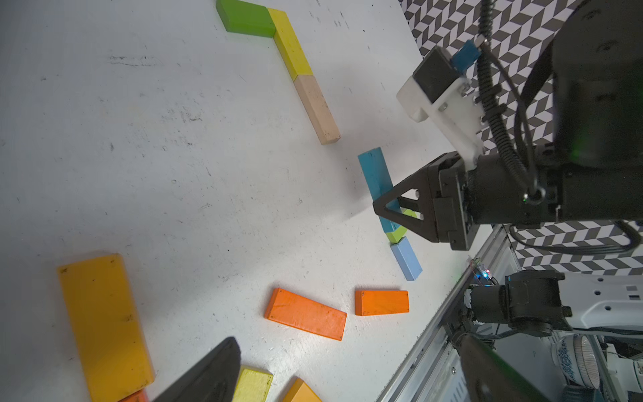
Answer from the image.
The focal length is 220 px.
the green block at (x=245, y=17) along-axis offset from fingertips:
28.3 centimetres
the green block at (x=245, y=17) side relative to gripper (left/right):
Left
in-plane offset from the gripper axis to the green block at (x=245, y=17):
11.4 centimetres to the left and 16.4 centimetres up
